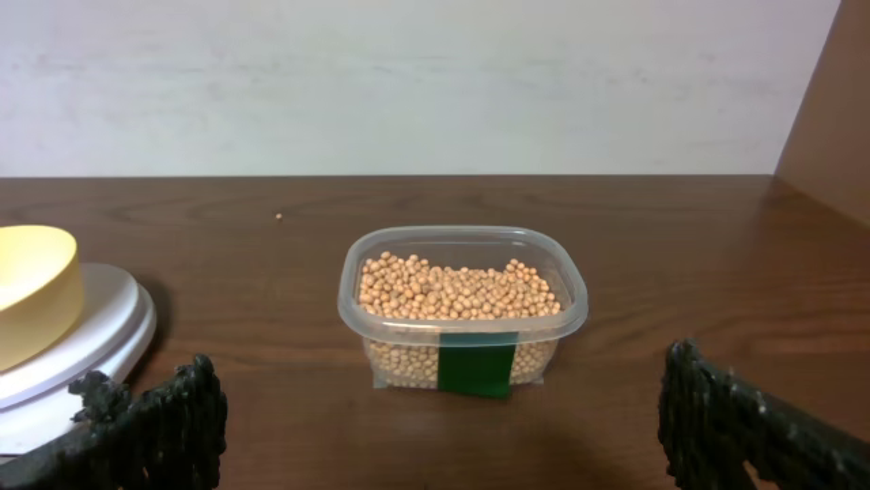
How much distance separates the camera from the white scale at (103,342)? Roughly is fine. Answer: Close to 287 mm.
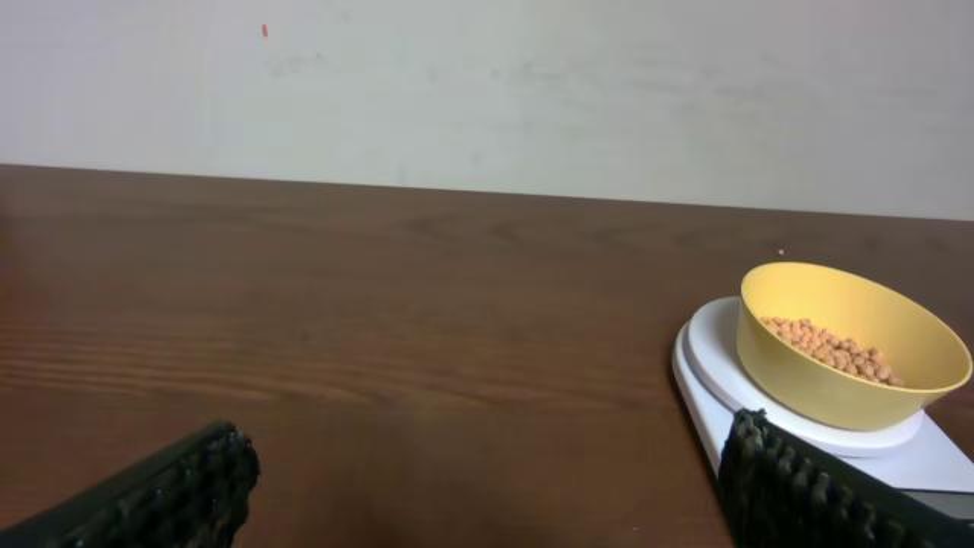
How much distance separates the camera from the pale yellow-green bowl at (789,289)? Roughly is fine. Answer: Close to 341 mm.
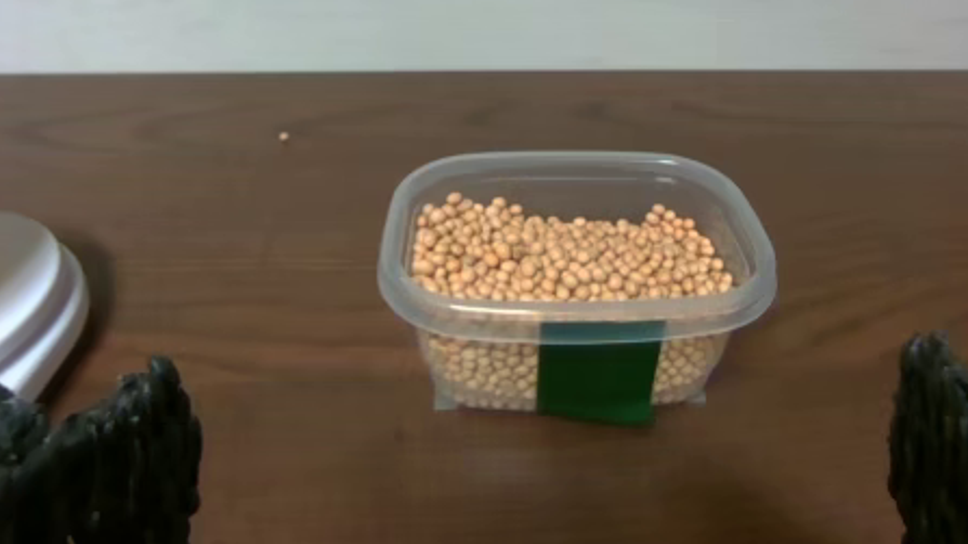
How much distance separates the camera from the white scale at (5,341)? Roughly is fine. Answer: Close to 286 mm.
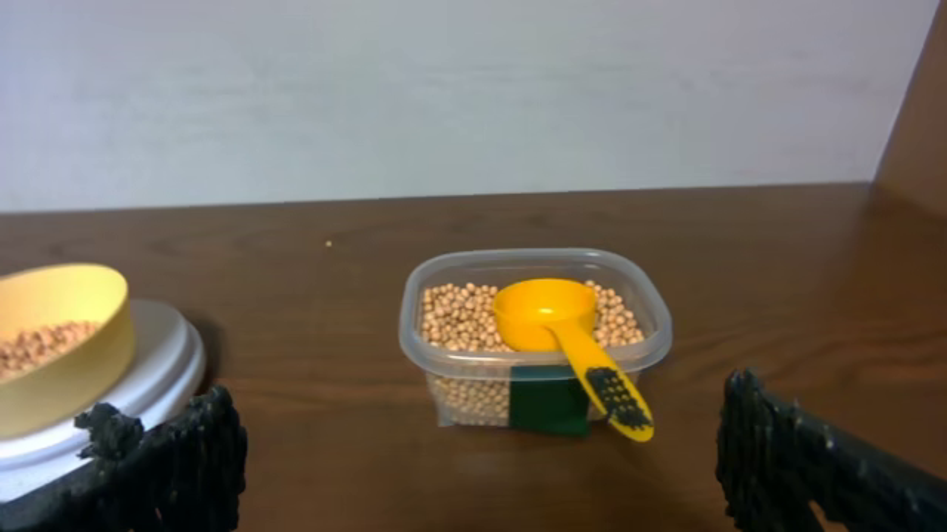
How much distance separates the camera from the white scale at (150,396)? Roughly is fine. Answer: Close to 292 mm.
